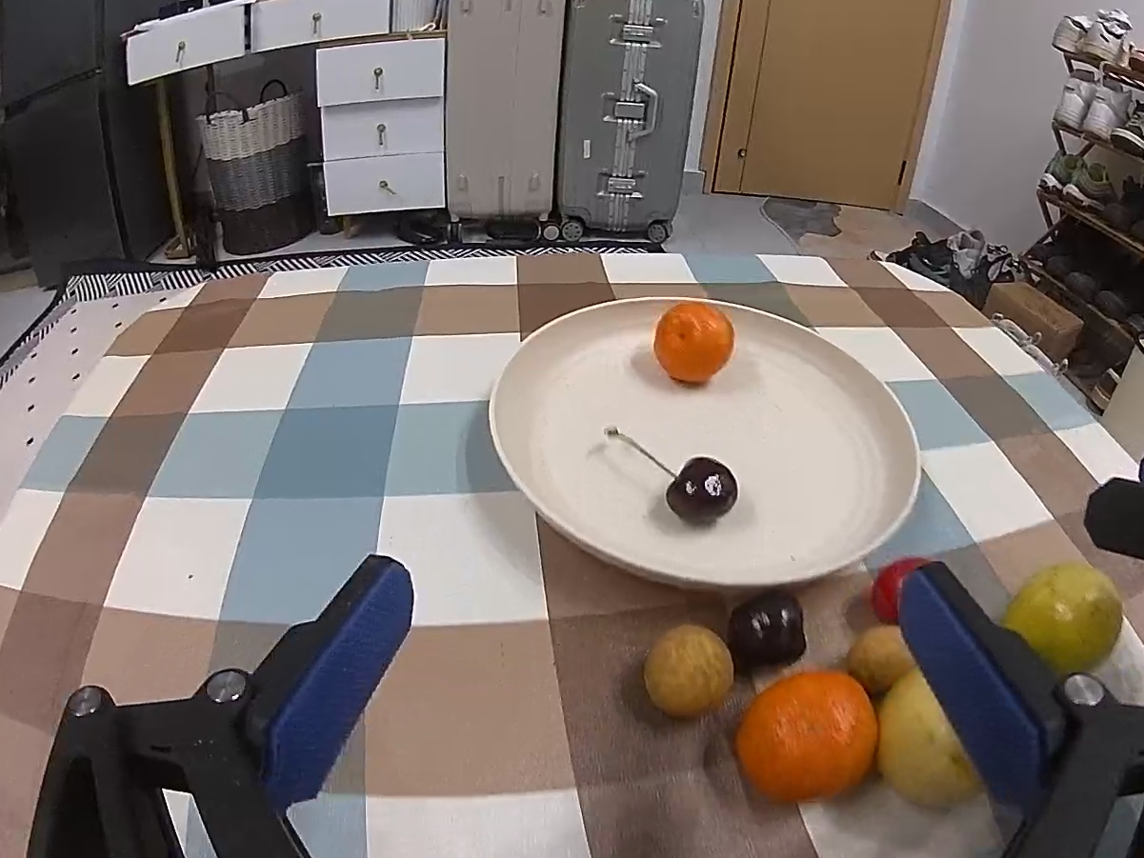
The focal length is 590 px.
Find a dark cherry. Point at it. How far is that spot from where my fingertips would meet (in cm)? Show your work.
Where the fingertips would meet: at (654, 546), depth ≈ 13.1 cm
Dark cherry: at (702, 491), depth ≈ 25.2 cm
Forward = object depth - fingertip depth = 25.2 - 13.1 = 12.1 cm
Right of the fingertips ≈ 2.1 cm
Down from the fingertips ≈ 0.8 cm
Total distance = sqrt(forward^2 + right^2 + down^2) = sqrt(12.1^2 + 2.1^2 + 0.8^2) = 12.3 cm
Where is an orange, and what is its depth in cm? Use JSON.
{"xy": [692, 342], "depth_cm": 31.5}
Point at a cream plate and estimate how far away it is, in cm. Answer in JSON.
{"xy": [822, 538], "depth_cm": 26.0}
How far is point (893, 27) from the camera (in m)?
1.914
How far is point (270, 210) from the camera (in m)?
1.490
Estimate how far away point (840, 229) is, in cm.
220.9
